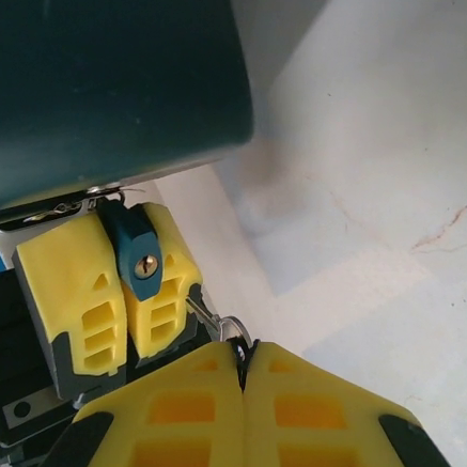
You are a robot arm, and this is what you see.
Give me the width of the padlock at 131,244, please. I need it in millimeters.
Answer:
13 mm
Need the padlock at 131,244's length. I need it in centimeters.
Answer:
3.2 cm
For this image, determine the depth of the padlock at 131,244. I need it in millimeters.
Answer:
123 mm
